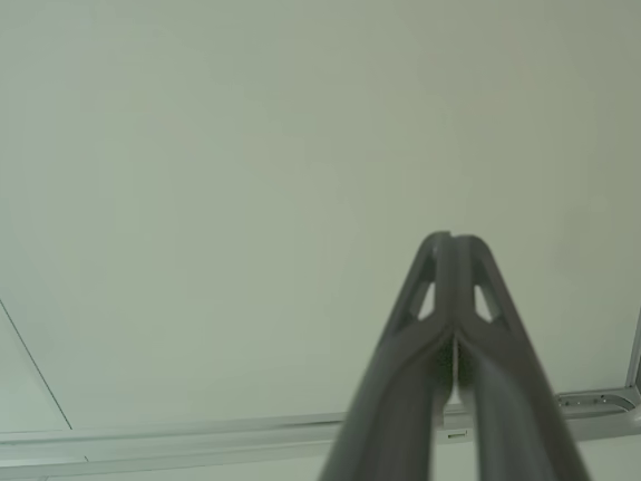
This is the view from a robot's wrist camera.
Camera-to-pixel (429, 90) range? 30.8 in
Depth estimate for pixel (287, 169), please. 34.7 in
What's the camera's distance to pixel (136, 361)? 44.9 in
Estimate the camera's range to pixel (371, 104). 31.8 in
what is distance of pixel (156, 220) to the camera 37.8 in
